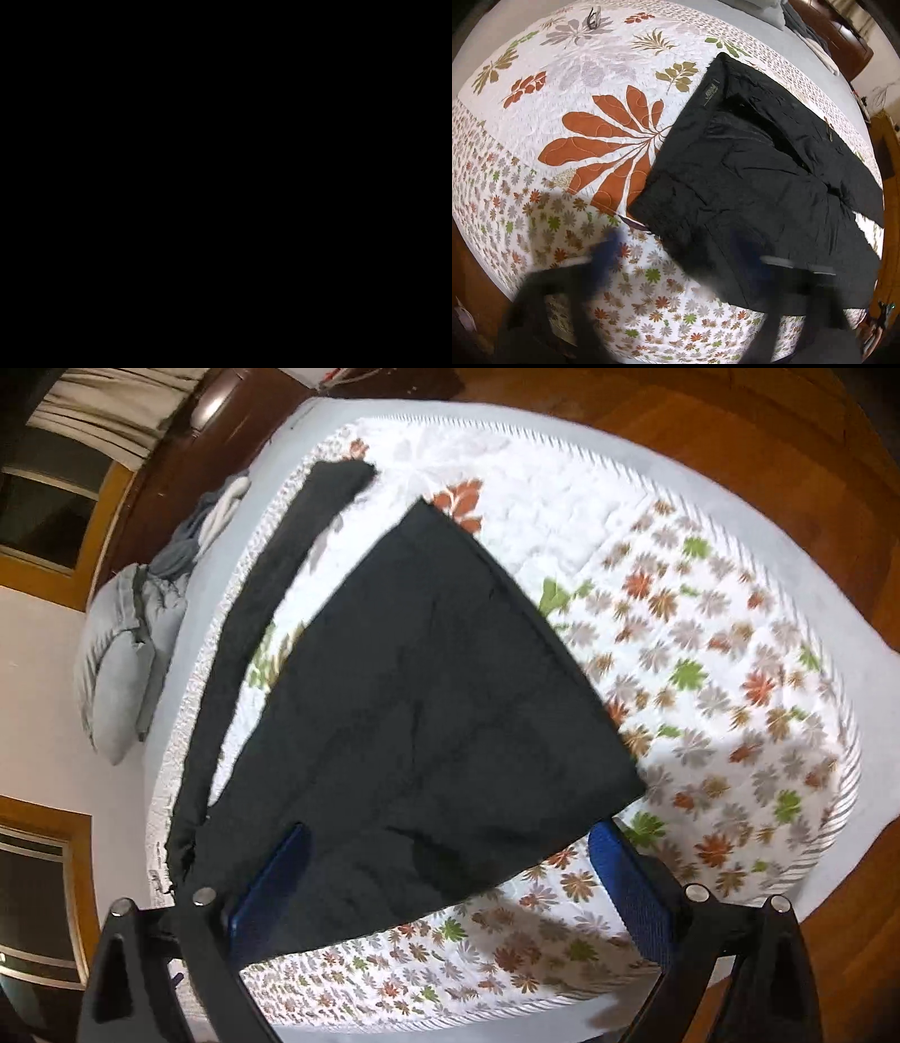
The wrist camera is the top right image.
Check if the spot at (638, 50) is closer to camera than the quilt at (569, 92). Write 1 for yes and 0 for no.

0

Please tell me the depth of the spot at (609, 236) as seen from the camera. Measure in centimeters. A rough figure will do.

Approx. 14 cm

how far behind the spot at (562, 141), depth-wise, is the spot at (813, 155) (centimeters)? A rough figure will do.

Approx. 7 cm

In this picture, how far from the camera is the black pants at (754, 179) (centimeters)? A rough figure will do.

Approx. 18 cm

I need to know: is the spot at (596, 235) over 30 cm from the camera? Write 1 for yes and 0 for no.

0

